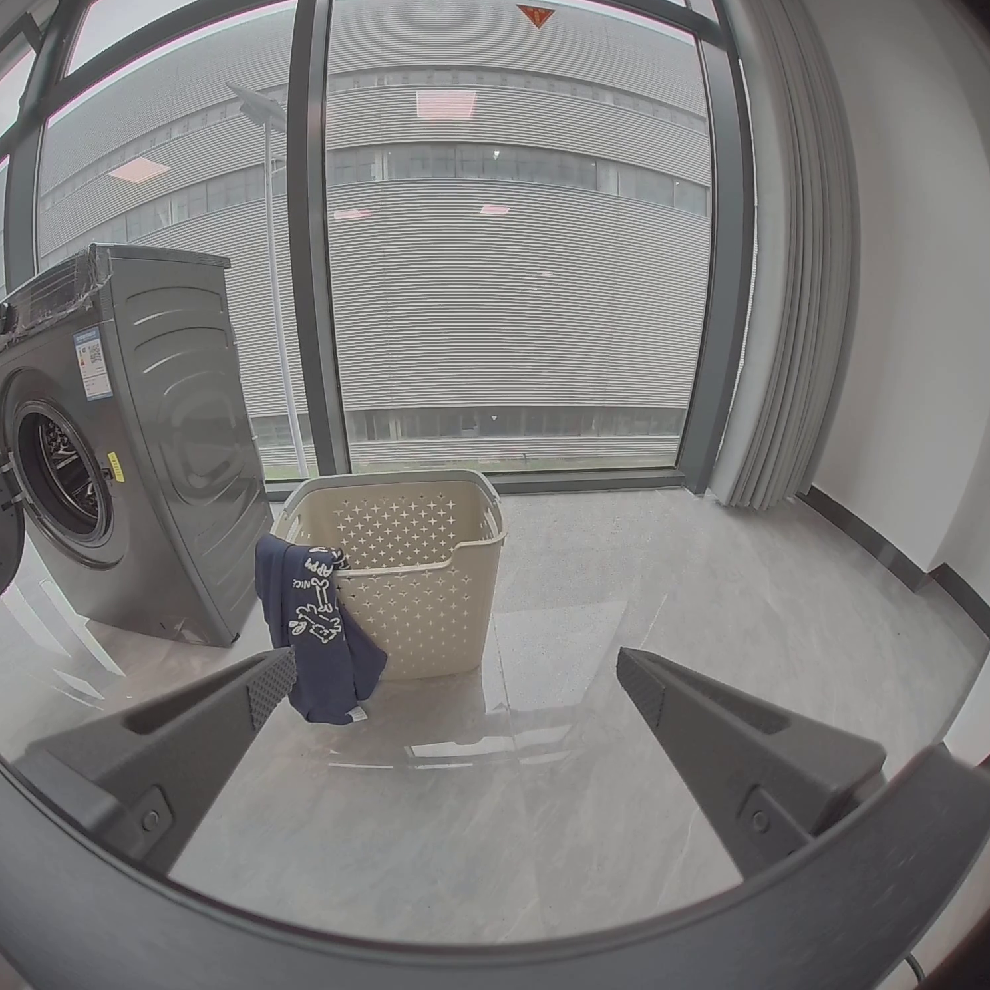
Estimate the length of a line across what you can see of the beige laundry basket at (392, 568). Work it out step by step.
Physical size ≈ 41.5 cm
Endpoints: (386, 473), (399, 679)
Apparent size = sqrt((399 - 386)^2 + (679 - 473)^2) = 206 px
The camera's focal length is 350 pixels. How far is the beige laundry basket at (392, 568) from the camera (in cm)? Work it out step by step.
Depth = focal length * physical size / apparent size = 350 * 41.5 / 206 = 70.5 cm
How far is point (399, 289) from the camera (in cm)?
105.2
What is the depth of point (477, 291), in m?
1.067
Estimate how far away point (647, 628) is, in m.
0.720
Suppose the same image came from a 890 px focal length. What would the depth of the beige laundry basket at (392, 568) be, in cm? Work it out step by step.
Depth = focal length * physical size / apparent size = 890 * 41.5 / 206 = 179.3 cm
